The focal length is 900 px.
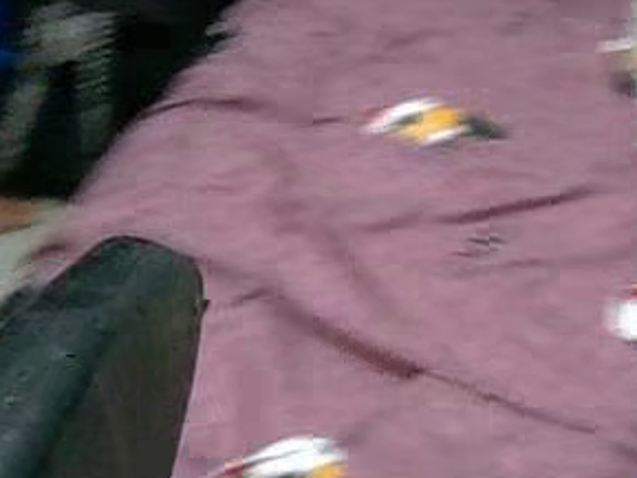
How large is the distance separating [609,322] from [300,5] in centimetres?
59.4

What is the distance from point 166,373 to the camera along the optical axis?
9.4cm

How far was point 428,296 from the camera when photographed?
0.64 meters

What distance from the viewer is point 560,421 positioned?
53.4 cm

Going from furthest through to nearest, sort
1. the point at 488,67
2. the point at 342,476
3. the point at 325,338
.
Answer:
the point at 488,67 → the point at 325,338 → the point at 342,476

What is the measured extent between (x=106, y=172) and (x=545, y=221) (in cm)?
37.7

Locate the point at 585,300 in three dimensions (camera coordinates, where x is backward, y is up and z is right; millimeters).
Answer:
(-649, -46, 198)

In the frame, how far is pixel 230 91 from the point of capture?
0.89 meters

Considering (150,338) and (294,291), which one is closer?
(150,338)

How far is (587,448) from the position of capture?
50.1cm

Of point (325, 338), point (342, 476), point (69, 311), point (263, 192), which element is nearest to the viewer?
point (69, 311)

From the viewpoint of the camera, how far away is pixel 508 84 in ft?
3.06

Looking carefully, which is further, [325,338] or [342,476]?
[325,338]

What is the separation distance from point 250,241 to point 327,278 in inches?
2.81

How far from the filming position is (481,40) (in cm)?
101.2

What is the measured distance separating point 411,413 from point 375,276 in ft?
0.52

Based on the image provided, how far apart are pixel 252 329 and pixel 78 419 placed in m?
0.53

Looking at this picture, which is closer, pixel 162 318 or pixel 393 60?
pixel 162 318

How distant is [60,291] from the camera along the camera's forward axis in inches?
3.35

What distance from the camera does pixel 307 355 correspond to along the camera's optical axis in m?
0.58

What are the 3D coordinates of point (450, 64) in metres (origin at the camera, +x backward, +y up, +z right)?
(-0.961, 0.189, 0.144)

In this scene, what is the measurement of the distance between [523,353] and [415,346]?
75mm

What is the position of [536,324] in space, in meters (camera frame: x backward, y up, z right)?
(-0.624, -0.061, 0.154)
